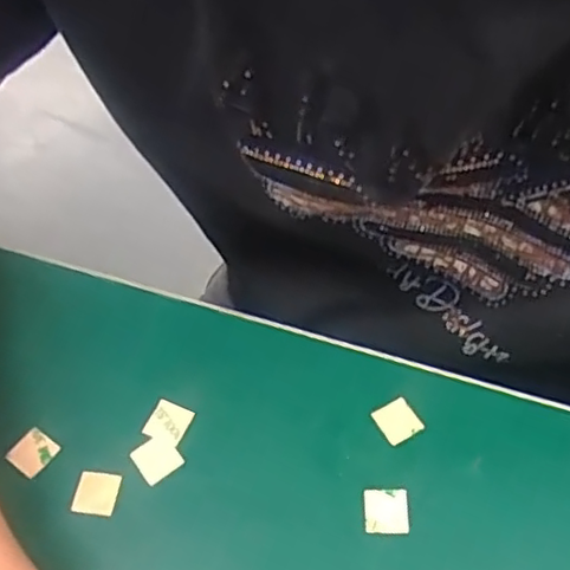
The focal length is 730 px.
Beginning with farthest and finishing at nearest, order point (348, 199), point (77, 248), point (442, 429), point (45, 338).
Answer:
point (77, 248) > point (45, 338) > point (442, 429) > point (348, 199)

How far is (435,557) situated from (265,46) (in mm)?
182

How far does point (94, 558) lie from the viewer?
260mm

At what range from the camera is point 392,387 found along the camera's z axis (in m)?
0.30

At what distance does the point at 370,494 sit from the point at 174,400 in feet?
0.28

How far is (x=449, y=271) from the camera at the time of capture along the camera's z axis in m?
0.30

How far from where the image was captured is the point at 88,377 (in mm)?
304

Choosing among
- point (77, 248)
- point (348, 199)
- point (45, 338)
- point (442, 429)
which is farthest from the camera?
point (77, 248)

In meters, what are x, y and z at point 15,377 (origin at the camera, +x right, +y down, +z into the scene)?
(-0.113, 0.039, 0.307)

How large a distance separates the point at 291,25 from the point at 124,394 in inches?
6.37

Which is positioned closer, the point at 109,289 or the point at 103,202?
the point at 109,289

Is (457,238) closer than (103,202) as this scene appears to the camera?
Yes

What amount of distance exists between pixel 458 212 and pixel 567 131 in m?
0.07

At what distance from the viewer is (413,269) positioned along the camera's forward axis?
32.1 cm

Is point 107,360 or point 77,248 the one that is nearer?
point 107,360

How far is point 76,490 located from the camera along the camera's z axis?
275 millimetres

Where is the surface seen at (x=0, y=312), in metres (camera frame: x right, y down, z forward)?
(-0.124, 0.012, 0.319)

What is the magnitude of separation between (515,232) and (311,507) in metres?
0.13

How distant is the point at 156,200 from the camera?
3.307 ft

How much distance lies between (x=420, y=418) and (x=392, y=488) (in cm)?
3.1

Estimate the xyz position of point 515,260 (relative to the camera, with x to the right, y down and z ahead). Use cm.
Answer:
(8.7, -0.9, 27.8)

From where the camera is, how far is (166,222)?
100.8 centimetres

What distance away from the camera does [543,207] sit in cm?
24.8
